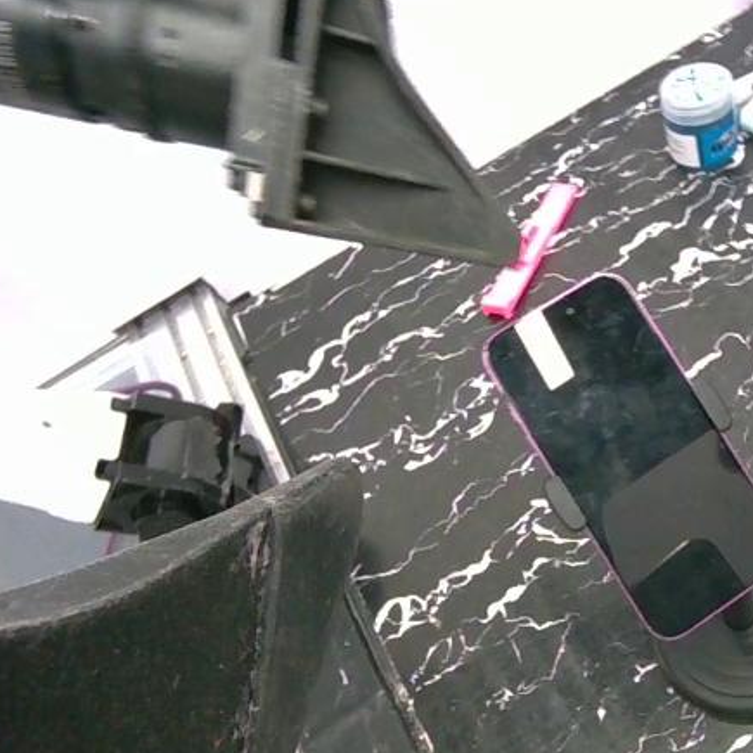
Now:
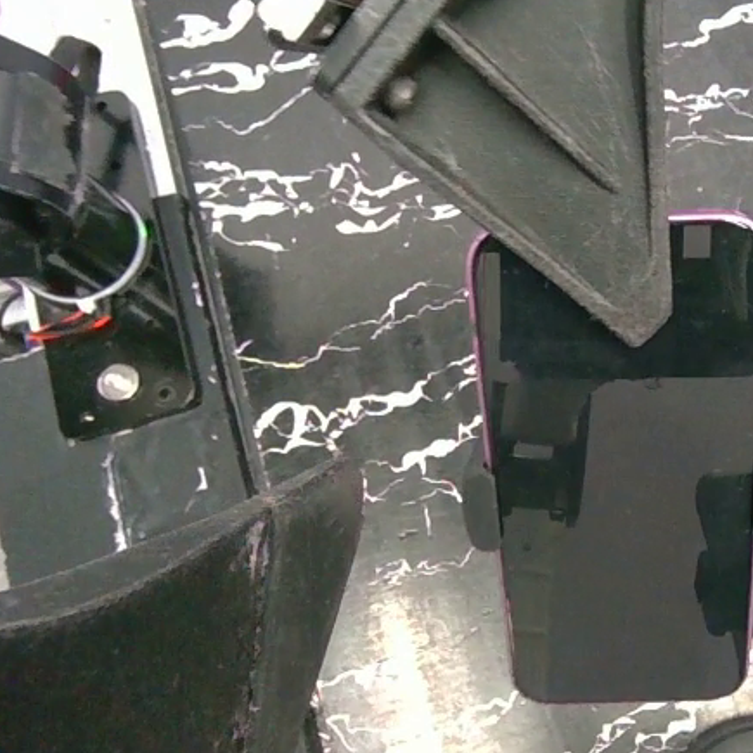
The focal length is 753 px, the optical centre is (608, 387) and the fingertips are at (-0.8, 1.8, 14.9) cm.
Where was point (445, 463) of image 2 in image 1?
[519, 604]
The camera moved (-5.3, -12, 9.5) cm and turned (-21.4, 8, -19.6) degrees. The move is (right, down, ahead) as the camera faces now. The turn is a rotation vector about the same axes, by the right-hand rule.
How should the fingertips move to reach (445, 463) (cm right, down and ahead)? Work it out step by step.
In image 1: (519, 604)
Lens distortion: small
With the camera's turn undone = (519, 604) rotated by (21.4, -8, 19.6) degrees = (394, 263)
Parallax in y = 263 - 463 = -200 px
Pixels from centre = 263 - 387 = -124 px
Depth = (focal length × move down - pixels from centre × move ahead) / parallax = (753 × (-12) - (-124) × 9.5) / (-200) = (-9036 - (-1178)) / (-200) = -7858 / (-200) = 39.3 cm
Right of the camera = (x - centre x) × depth / focal length = (445 - 608) × 39.3 / 753 = -8.5 cm
Down from the camera = (y - centre y) × depth / focal length = (463 - 387) × 39.3 / 753 = 4.0 cm
Offset = (right, down, depth) - fingertips = (-8.5, 4.0, 39.3) - (-0.8, 1.8, 14.9) = (-7.7, 2.2, 24.4) cm
If I closed now, would that point be between the fingertips? no
